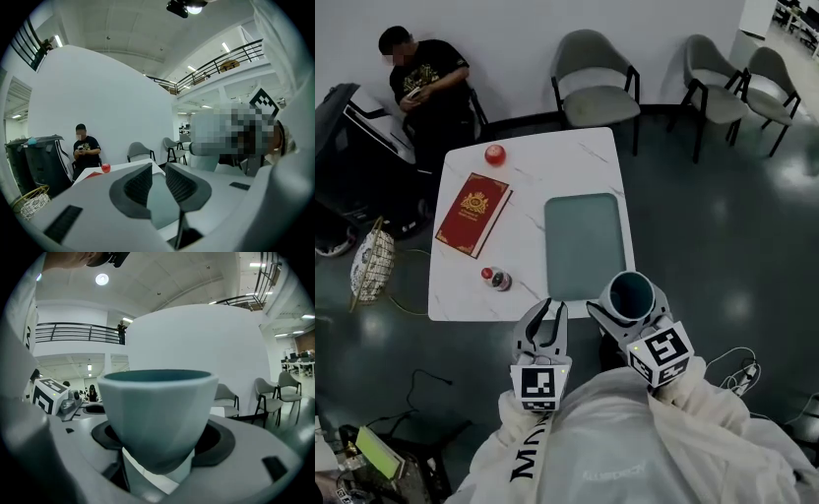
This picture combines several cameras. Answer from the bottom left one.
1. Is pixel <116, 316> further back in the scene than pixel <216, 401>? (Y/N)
Y
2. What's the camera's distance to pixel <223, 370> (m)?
1.05 metres
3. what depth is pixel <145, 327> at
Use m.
2.17 metres
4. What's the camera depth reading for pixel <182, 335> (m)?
1.45 metres
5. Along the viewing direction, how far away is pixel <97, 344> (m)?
2.17 metres
